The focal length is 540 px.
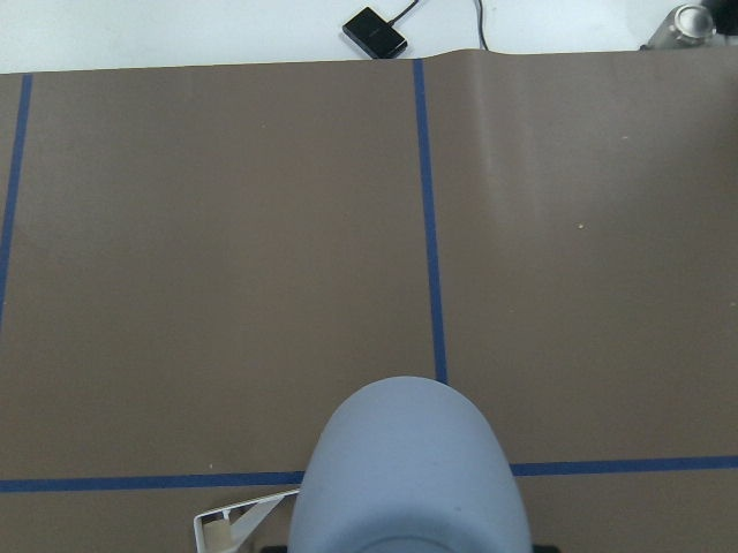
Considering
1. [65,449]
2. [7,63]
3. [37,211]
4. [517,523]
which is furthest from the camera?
[7,63]

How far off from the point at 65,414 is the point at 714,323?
0.58 meters

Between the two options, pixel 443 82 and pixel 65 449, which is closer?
pixel 65 449

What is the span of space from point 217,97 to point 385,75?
0.559 feet

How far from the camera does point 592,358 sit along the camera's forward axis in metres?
0.47

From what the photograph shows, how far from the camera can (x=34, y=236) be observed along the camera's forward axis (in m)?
0.51

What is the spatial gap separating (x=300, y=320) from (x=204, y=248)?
0.12 meters

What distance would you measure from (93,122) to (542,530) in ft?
1.84

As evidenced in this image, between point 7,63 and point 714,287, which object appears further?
point 7,63

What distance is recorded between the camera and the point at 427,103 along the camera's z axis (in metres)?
0.53

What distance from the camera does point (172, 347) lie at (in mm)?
480

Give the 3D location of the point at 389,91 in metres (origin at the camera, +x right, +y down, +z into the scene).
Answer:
(0.020, -0.187, 0.535)

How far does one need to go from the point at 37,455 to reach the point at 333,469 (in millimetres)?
422

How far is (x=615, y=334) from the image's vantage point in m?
0.48

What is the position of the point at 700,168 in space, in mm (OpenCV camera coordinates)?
(317, -105, 511)

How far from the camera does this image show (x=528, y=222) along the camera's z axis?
501 mm

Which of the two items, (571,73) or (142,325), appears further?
(571,73)

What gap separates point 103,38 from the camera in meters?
0.59

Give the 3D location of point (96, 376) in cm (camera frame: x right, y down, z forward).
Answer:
(-24.2, 8.7, 47.5)

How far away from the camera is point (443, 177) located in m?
0.51

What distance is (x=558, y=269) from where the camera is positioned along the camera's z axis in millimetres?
490

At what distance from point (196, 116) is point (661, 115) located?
18.04 inches

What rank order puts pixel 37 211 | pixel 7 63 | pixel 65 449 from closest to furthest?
pixel 65 449, pixel 37 211, pixel 7 63
